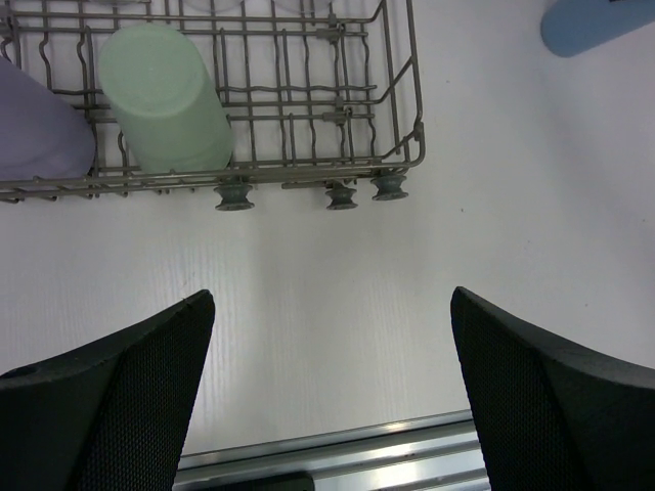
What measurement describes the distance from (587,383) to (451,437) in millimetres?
384

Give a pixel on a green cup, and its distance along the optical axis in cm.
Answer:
(165, 97), 23.5 cm

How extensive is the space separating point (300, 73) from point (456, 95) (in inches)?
6.52

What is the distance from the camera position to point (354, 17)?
0.406 m

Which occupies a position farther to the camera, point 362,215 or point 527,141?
point 527,141

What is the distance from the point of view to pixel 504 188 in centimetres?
42.6

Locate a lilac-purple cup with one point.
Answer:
[36,134]

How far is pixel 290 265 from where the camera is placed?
1.259ft

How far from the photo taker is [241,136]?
37.9 centimetres

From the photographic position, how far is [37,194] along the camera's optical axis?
0.313 meters

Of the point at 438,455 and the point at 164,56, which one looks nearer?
the point at 164,56

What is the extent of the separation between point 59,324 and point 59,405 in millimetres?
345

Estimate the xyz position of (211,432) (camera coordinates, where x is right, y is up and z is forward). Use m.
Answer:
(-0.112, -0.170, 0.366)

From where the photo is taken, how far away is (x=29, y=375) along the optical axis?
0.236 feet

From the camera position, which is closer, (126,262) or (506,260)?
(126,262)

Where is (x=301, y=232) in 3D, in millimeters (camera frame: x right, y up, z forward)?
(-31, 14, 387)

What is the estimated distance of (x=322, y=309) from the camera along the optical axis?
38.8 centimetres

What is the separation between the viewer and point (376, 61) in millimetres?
408

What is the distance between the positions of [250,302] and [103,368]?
0.985 ft
